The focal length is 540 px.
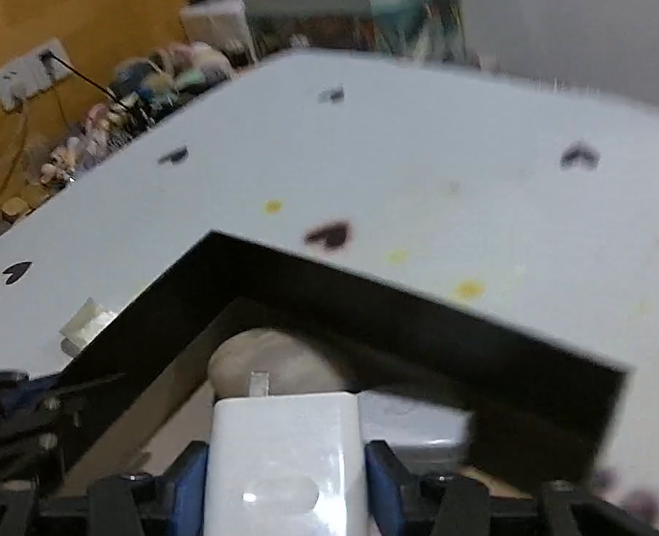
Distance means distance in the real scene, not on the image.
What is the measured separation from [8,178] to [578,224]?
1.030 m

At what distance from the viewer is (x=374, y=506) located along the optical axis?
112mm

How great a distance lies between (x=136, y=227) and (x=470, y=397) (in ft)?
0.981

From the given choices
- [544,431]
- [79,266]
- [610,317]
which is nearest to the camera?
[544,431]

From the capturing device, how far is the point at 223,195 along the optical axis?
1.360 ft

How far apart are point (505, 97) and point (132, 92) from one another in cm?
72.5

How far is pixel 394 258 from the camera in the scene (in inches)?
12.59

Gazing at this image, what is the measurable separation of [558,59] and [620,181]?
0.756 metres

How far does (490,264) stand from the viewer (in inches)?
11.85

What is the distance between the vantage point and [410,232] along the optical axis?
0.335m

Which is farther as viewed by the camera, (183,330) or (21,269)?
(21,269)

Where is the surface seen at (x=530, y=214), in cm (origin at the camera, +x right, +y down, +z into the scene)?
(12.8, -3.6, 32.7)

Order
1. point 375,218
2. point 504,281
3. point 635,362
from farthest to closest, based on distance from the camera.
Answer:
point 375,218 → point 504,281 → point 635,362

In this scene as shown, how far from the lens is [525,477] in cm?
19.7

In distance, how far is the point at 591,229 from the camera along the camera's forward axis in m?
0.306

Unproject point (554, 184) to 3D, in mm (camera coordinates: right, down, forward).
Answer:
(153, -59, 345)

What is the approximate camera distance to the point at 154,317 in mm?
239

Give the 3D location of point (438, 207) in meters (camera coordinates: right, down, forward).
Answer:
(0.072, -0.040, 0.349)

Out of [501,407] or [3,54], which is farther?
[3,54]

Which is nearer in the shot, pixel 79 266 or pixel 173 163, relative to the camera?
pixel 79 266

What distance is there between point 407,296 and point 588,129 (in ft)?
0.948

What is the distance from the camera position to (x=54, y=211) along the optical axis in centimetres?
46.2

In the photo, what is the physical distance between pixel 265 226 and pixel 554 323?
201 millimetres
